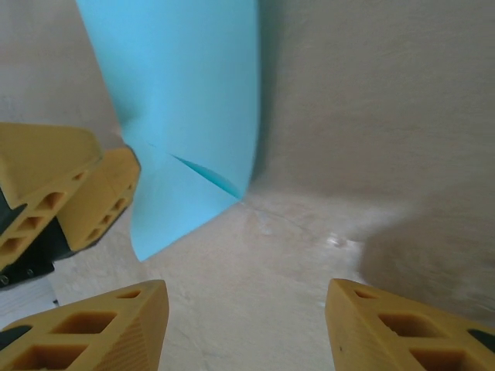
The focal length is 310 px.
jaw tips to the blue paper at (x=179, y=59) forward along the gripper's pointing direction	2.4 inches
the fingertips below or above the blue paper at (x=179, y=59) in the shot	below
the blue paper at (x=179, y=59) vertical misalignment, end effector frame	up 2.5 inches
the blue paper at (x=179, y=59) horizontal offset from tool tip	left 1.1 inches
